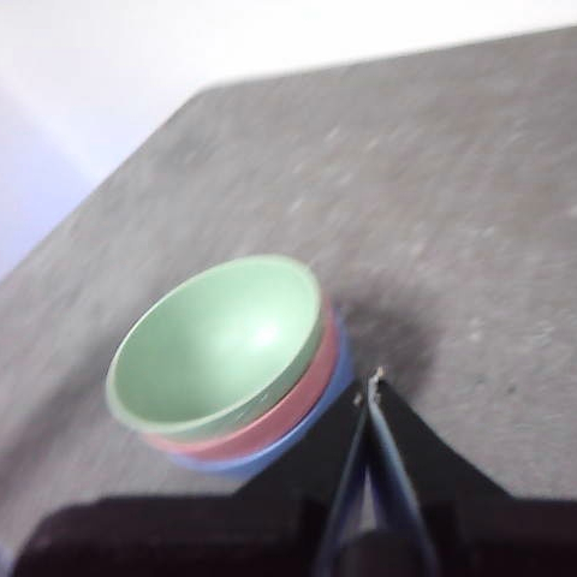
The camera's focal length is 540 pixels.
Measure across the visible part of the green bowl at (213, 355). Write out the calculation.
Real span ≈ 14.2 cm
Edges: (118, 418), (317, 285)
Span in pixels = √((317 − 118)² + (418 − 285)²) = 239 px
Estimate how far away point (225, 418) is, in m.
0.298
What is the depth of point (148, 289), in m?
0.626
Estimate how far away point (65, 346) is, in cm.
60.9
